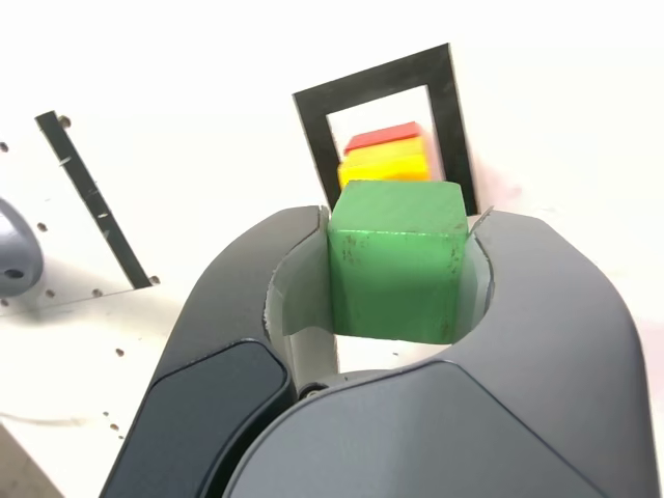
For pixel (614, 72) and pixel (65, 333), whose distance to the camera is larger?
Pixel (65, 333)
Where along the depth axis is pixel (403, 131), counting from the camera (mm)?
231mm
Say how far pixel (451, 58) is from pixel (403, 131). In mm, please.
51mm
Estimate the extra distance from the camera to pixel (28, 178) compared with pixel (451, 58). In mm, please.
88mm
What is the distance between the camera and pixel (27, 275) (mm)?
351mm
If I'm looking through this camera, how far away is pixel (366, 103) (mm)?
250mm
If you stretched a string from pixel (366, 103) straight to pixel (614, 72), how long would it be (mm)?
137mm
